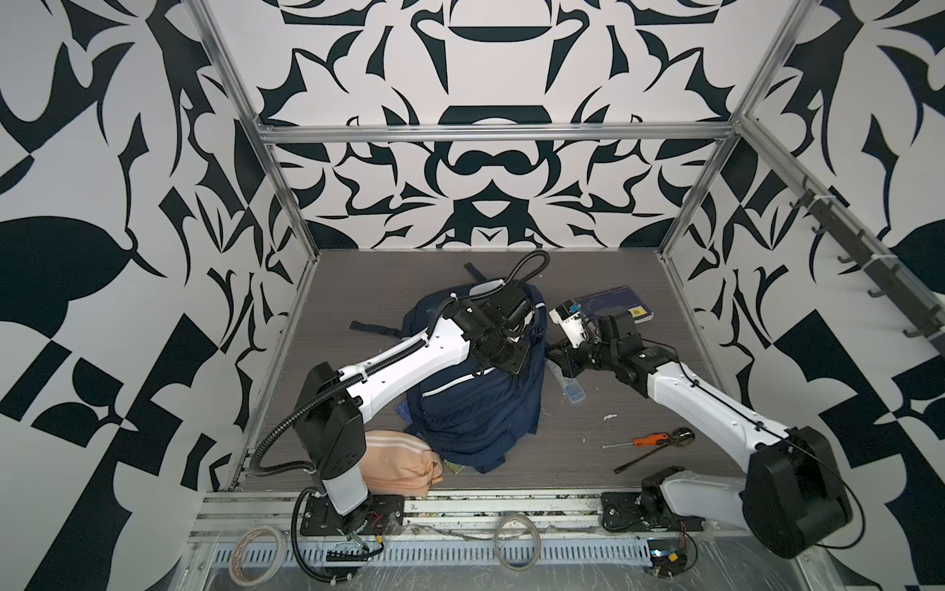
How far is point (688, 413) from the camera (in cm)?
54.2
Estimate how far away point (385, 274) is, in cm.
120.8
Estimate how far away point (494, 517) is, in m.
0.765
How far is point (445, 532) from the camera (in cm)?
73.8
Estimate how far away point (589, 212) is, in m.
1.185
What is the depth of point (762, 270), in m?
0.874
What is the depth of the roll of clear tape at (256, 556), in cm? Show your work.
Endpoints: (230, 556), (283, 556)
Real span ≈ 10.1 cm
Apparent span = 283 - 230 = 53 px
Focal length ≈ 370 px
Distance = focal length * real span / apparent span = 370 * 10.1 / 53 = 70.5 cm
